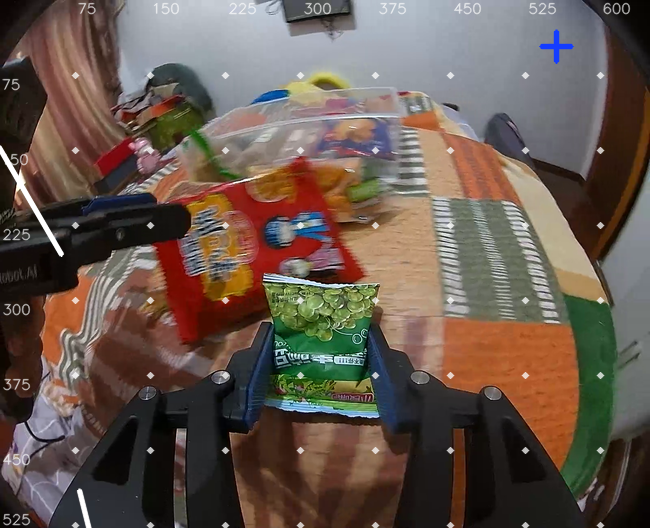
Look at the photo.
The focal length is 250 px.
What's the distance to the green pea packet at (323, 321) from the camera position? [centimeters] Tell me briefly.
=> Close to 10.3 centimeters.
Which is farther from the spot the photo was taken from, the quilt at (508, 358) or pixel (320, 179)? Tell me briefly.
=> Pixel (320, 179), I'd say.
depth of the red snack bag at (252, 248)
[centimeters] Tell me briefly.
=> Depth: 13.2 centimeters.
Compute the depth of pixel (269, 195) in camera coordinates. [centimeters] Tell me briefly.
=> That's 13.5 centimeters.
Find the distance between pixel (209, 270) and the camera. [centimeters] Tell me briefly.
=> It's roughly 12.8 centimeters from the lens.
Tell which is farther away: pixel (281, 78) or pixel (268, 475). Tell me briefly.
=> Looks like pixel (281, 78).
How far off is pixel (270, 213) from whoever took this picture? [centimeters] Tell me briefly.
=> It's 13.5 centimeters away.
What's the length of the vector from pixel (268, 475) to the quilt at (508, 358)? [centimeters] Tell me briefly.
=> They're about 13.2 centimeters apart.
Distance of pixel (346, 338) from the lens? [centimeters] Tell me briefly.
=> That's 10.2 centimeters.
